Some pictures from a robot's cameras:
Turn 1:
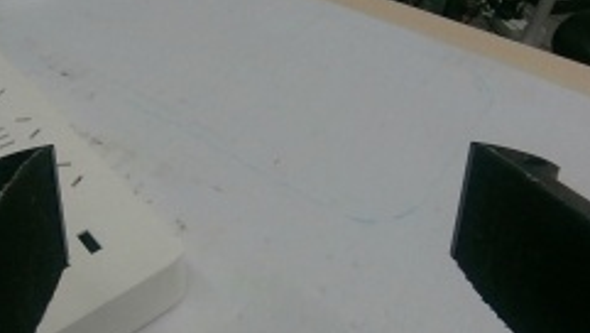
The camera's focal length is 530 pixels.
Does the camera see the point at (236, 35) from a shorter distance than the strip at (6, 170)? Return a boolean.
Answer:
false
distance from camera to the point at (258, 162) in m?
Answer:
0.292
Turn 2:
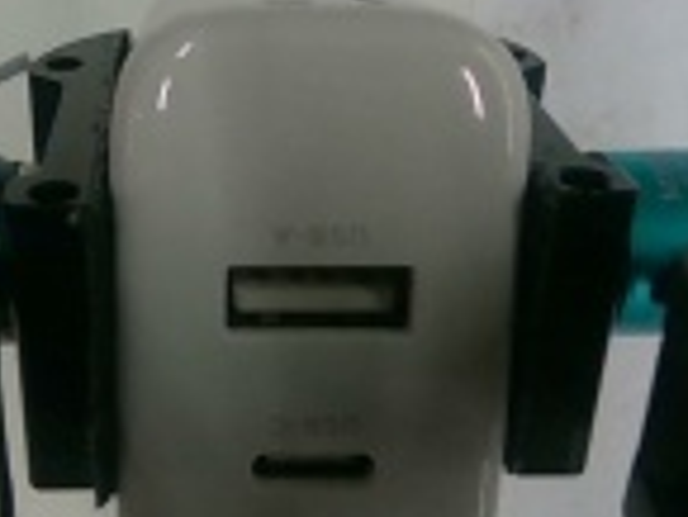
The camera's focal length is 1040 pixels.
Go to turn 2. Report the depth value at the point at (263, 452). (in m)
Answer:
0.088
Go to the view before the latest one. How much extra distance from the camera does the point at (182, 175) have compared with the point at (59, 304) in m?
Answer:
0.099
